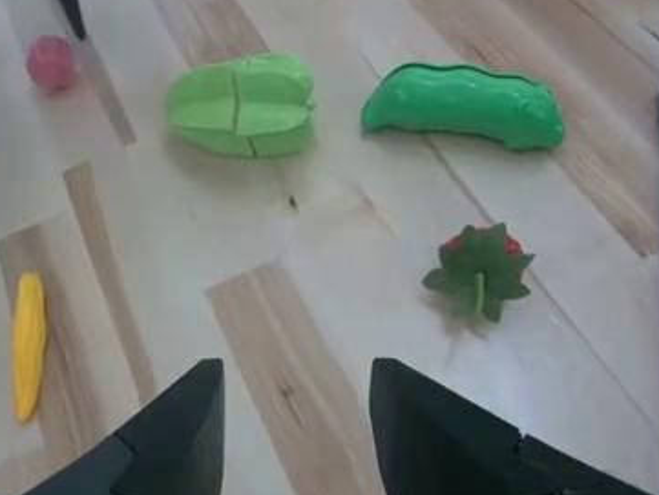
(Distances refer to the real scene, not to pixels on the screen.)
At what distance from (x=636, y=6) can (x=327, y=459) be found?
300 mm

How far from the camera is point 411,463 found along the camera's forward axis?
87 mm

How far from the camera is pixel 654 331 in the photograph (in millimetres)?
260

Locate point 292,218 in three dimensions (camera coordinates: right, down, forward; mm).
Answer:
(-18, -14, 288)

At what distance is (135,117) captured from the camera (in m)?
0.322

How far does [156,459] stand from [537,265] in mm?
238

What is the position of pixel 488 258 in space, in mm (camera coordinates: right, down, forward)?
(61, 5, 244)

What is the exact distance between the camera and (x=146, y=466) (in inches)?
2.45

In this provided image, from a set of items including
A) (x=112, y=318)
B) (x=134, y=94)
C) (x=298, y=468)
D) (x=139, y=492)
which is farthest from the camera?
(x=134, y=94)

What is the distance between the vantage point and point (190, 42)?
35.1cm

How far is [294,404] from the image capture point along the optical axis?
24.2cm

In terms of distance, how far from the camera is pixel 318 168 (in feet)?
0.994

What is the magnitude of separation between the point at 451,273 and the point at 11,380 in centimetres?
19.4

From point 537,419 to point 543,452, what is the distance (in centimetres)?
18.1

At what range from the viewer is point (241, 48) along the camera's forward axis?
348mm

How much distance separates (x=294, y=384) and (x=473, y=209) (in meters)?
0.118

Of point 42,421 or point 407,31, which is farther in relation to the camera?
point 407,31

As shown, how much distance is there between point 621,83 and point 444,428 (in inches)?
11.96

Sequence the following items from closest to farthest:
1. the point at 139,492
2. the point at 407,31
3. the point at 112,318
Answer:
the point at 139,492 < the point at 112,318 < the point at 407,31

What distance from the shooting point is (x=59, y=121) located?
1.052ft

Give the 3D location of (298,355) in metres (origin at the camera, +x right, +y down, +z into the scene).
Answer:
(-0.014, 0.046, 0.252)

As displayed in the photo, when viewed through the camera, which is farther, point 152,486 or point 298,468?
point 298,468

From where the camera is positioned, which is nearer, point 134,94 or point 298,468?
point 298,468
